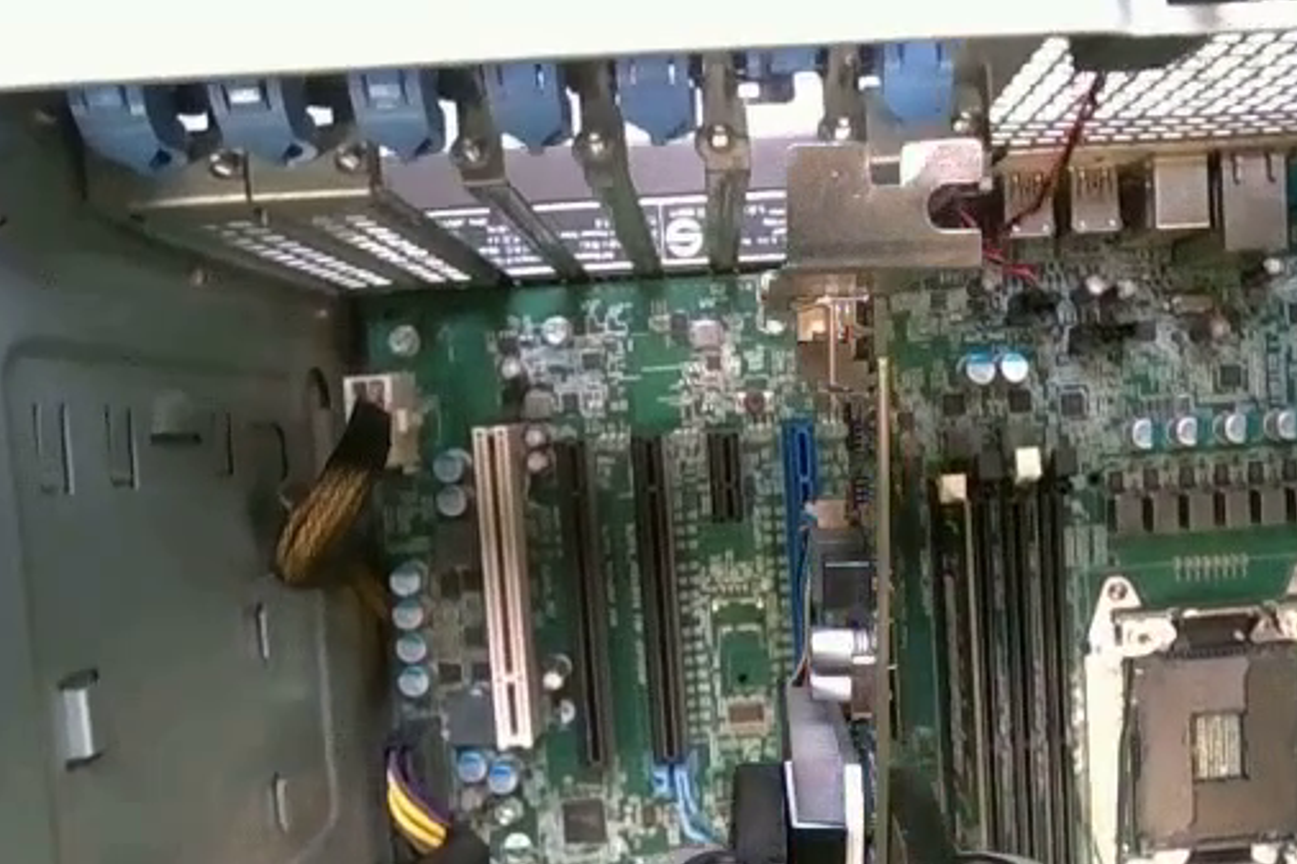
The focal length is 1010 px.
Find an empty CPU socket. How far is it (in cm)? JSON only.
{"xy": [1218, 747], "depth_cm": 28.7}
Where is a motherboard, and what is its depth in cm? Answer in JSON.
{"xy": [739, 626], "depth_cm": 28.1}
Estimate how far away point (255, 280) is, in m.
0.226
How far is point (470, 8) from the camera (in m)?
0.123
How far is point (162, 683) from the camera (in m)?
0.180
